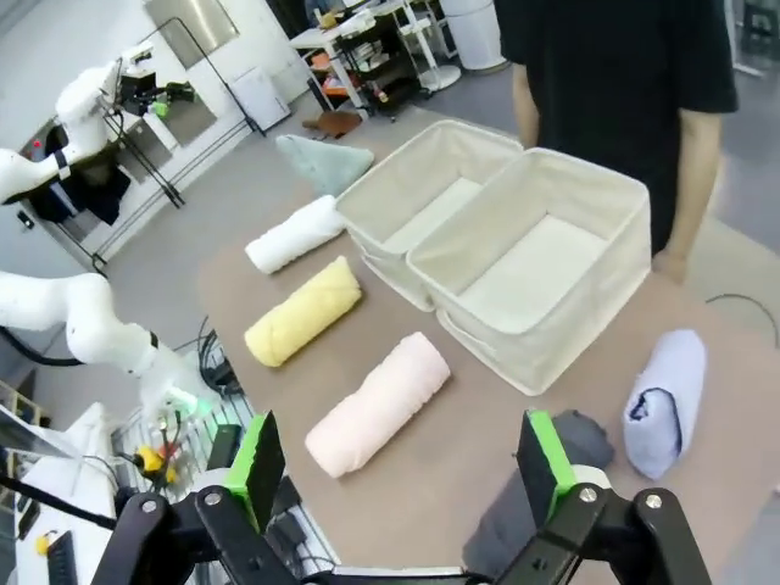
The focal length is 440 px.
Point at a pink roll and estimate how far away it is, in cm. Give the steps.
Position in the image: (363, 421)
Opposite edges: (320, 465), (435, 349)
Apparent span = √((435 - 320)² + (465 - 349)²) = 163 px
Physical span ≈ 21.3 cm
Distance = focal length · physical span / apparent span = 440 · 21.3 / 163 = 57.5 cm
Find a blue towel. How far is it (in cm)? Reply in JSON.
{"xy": [662, 408], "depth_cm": 31.6}
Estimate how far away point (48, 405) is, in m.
2.842
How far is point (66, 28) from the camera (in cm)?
260.3
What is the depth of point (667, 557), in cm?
6.7
